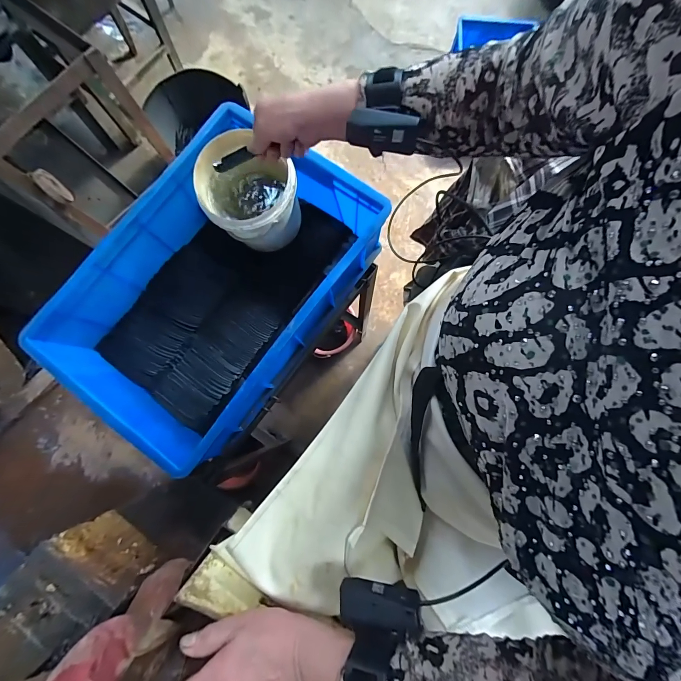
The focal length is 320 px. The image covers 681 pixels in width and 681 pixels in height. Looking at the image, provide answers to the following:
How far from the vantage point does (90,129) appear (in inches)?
53.30

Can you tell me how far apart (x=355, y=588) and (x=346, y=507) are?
7.0 centimetres

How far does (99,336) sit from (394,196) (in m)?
1.171

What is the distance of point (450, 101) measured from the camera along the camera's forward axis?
0.305 m

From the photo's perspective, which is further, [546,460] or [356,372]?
[356,372]

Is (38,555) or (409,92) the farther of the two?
(38,555)

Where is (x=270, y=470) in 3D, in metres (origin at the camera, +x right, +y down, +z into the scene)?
(-0.246, 0.458, 1.126)

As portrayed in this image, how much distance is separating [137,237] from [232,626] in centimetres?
56.0

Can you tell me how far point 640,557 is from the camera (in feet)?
0.457

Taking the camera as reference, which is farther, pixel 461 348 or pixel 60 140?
pixel 60 140

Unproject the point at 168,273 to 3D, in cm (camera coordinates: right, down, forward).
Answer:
(-35.1, -13.6, 64.9)

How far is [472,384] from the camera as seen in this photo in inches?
7.43

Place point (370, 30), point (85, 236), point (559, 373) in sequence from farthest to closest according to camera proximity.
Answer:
point (370, 30) → point (85, 236) → point (559, 373)

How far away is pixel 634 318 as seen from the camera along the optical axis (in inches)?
5.37

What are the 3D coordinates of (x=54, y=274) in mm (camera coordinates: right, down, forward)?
(-967, -224, 1078)

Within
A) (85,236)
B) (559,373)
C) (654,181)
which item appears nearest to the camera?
(654,181)

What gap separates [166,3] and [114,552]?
2.255 m

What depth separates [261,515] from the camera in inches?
14.94

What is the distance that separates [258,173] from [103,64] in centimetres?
60.8

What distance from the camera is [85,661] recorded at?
1.104 feet

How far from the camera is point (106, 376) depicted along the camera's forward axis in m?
0.554

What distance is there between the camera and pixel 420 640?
271 millimetres

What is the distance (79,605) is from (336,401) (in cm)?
87.2
